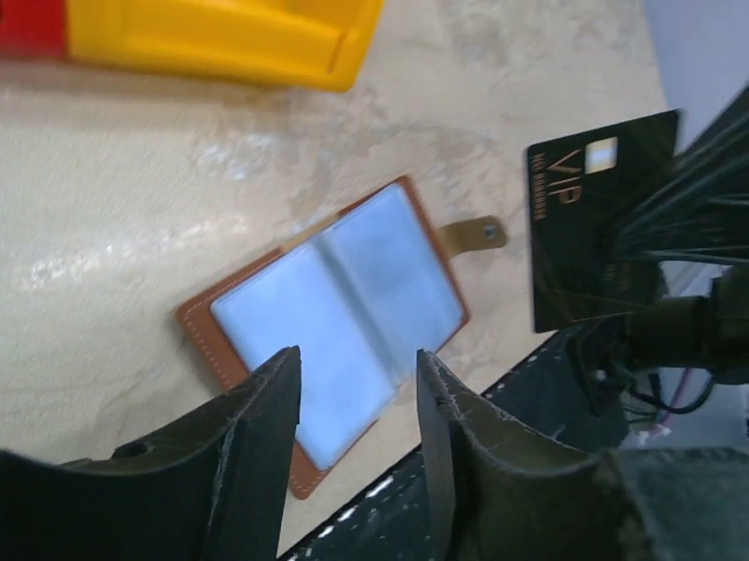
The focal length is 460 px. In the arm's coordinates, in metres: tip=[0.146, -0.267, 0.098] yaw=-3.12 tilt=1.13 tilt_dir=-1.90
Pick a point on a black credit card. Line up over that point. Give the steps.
Black credit card: at (597, 234)
Spot straight below the gripper: (258, 360)
Gap right in the picture ≈ 0.080 m
Gap up in the picture ≈ 0.047 m
Picture right, in the arm's axes = (cos(yaw), sin(yaw)) = (cos(-3.12), sin(-3.12)) = (-1.000, -0.022)
Picture up, in the arm's axes = (-sin(yaw), cos(yaw)) = (0.022, -1.000)
Move = gap right · picture right + gap up · picture up = 0.080 · (-1.000, -0.022) + 0.047 · (0.022, -1.000) = (-0.079, -0.049) m
Goal = tip + move = (0.146, -0.267) + (-0.079, -0.049) = (0.067, -0.316) m
Distance to move = √((-0.079)² + (-0.049)²) = 0.093 m
Lined up to begin with (within 0.02 m)? 0.093 ≥ 0.02, so no
